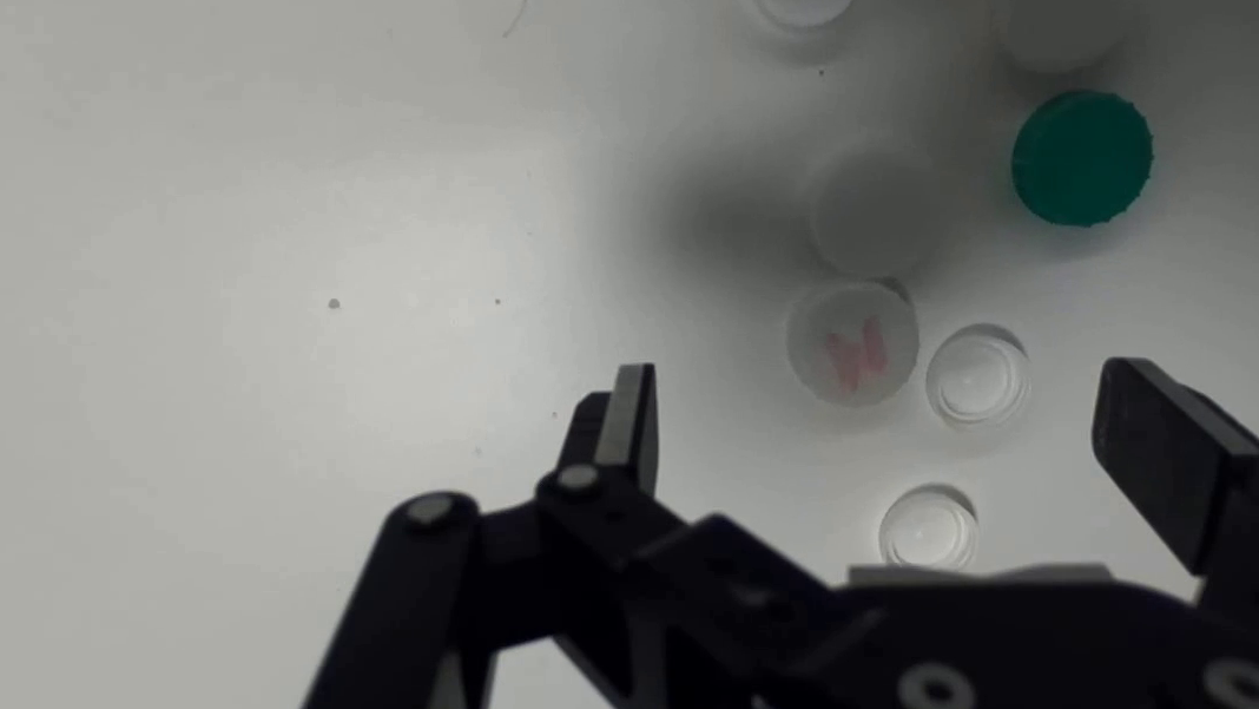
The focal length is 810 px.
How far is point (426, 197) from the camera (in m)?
0.226
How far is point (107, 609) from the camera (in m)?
0.240
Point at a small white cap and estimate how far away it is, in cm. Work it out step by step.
Location: (977, 379)
Endpoints: (975, 427), (980, 323)
Size in the image = sqrt((980 - 975)^2 + (427 - 323)^2) = 104 px
True size: about 3.4 cm
Distance from the camera = focal length * true size / size in the image = 810 * 3.4 / 104 = 26.5 cm
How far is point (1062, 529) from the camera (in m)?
0.274
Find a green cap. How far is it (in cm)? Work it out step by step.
Location: (1083, 159)
Endpoints: (1010, 158), (1153, 158)
Size in the image = 1153 - 1010 = 143 px
True size: about 4.2 cm
Distance from the camera = focal length * true size / size in the image = 810 * 4.2 / 143 = 23.8 cm
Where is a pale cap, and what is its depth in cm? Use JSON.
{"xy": [876, 210], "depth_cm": 24.1}
